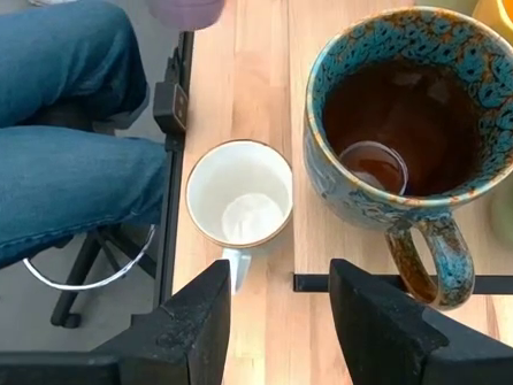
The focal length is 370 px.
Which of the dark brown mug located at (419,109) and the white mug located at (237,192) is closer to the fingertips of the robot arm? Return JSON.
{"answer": "dark brown mug"}
